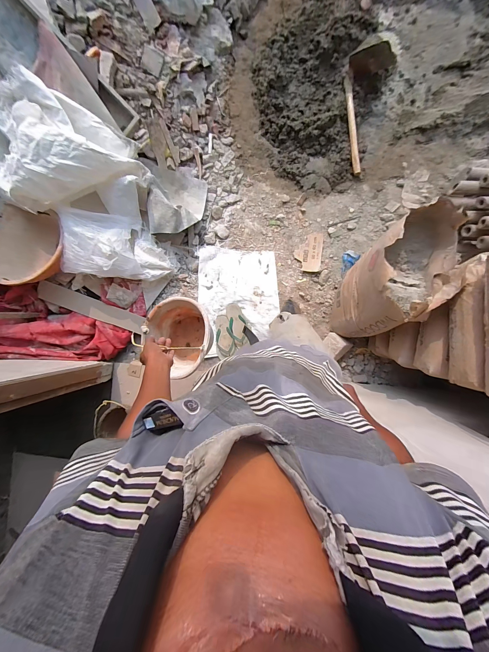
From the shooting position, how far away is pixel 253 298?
1344 millimetres

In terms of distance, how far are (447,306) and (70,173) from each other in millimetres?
1465

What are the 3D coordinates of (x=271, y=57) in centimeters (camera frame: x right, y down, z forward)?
(15.4, -153.5, 144.7)

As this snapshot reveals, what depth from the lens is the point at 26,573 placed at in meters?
0.175

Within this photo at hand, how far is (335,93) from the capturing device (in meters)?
1.445

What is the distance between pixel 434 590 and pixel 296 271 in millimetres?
1279

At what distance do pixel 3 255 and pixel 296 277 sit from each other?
1495 mm

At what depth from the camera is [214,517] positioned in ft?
0.608

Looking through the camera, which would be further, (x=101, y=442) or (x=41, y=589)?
(x=101, y=442)

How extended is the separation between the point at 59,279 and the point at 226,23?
1.694 m

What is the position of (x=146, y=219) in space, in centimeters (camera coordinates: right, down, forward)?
(-48.9, -53.3, 126.7)

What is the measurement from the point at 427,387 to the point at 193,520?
1298 mm

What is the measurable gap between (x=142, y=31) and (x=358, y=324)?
1.752 metres

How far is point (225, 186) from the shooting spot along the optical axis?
147.5 centimetres

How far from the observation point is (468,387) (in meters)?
0.655

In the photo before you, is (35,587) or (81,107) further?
(81,107)

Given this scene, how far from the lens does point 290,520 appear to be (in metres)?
0.182

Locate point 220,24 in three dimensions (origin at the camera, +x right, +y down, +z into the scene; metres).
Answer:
(-0.131, -1.656, 1.391)

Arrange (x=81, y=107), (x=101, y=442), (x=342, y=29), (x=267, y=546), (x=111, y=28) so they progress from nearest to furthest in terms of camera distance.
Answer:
(x=267, y=546) < (x=101, y=442) < (x=81, y=107) < (x=111, y=28) < (x=342, y=29)

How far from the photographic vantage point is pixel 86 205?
1.151 meters

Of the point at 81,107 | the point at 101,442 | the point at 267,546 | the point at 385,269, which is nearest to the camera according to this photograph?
the point at 267,546

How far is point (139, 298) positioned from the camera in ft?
4.471

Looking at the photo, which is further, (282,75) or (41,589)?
(282,75)
